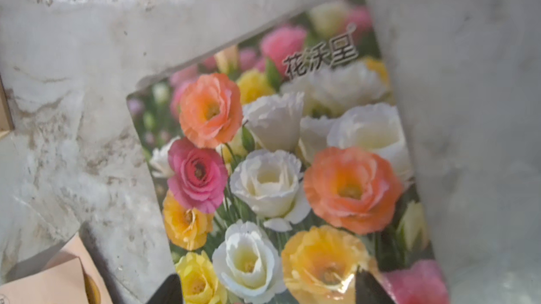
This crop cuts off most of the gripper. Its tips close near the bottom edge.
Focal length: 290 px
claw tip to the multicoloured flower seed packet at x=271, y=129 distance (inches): 2
